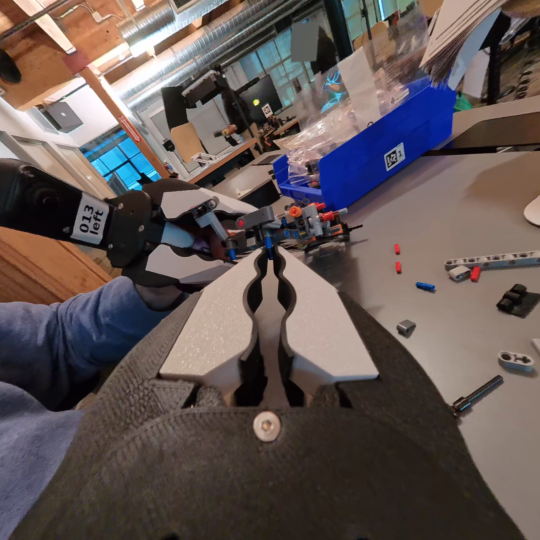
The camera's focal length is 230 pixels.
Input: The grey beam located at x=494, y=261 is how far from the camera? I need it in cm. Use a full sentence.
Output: The grey beam located at x=494, y=261 sits 19.5 cm from the camera.
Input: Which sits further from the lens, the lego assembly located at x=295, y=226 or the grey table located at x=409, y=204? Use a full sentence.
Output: Comparing the lego assembly located at x=295, y=226 and the grey table located at x=409, y=204, the more distant object is the grey table.
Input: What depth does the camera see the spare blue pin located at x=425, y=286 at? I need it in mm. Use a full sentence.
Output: Along the camera's viewing axis, the spare blue pin located at x=425, y=286 is 212 mm out.
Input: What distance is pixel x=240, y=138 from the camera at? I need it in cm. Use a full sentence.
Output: From where the picture was taken, pixel x=240, y=138 is about 222.5 cm away.
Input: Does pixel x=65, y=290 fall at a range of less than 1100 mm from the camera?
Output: yes
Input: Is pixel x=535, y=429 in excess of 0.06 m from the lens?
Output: yes
